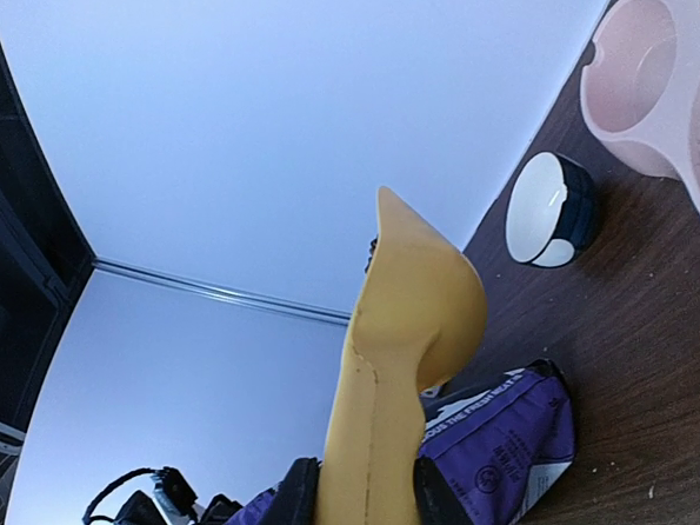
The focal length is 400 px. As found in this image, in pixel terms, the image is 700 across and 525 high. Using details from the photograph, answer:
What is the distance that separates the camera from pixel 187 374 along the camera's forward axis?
36.12 inches

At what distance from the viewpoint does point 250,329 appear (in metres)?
1.025

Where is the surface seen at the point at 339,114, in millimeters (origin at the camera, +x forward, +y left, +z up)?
(569, 16, 220)

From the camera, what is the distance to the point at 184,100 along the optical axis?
58.0cm

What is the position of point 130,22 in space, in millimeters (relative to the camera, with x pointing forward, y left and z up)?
(462, 332, 357)

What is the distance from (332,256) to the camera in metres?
0.864

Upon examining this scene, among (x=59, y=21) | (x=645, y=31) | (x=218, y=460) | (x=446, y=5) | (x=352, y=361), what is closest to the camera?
(x=352, y=361)

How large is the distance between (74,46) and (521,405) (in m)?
0.793

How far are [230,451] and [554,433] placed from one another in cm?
77.3

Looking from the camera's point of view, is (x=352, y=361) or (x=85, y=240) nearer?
(x=352, y=361)

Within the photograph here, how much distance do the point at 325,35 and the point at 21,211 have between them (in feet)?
9.282

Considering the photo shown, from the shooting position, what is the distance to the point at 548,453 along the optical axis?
28.2 cm

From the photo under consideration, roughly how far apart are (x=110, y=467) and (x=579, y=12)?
47.74 inches

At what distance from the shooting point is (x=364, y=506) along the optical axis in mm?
68

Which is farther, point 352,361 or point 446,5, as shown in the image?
point 446,5

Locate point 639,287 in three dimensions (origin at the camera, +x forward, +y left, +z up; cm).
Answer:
(25.8, -22.9, -2.0)

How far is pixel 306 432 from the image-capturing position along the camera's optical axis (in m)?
0.901

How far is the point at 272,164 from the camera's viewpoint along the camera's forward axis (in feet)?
2.205

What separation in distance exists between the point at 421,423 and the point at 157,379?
979 millimetres

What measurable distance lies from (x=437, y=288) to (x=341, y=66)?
47.0 centimetres

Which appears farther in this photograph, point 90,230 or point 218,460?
point 90,230

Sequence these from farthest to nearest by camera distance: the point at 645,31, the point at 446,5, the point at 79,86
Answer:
the point at 79,86 > the point at 446,5 > the point at 645,31

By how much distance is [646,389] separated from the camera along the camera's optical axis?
8.84 inches
